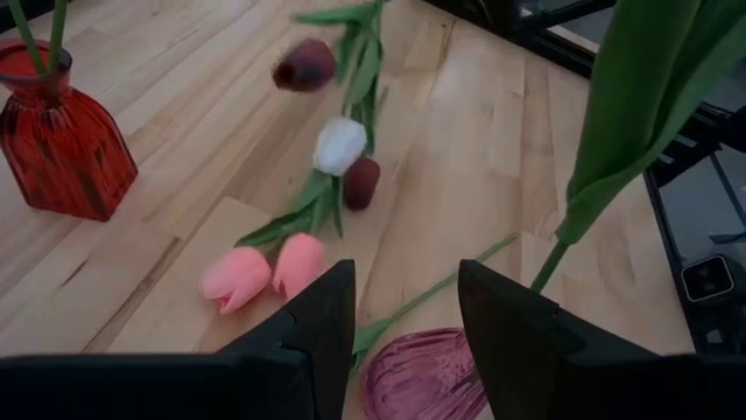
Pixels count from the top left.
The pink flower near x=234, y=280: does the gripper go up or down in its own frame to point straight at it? down
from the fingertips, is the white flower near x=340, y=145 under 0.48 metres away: yes
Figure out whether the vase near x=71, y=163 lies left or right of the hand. left
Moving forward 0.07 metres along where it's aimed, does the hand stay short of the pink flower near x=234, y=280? yes
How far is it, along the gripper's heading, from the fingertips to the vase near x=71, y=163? approx. 0.132 metres
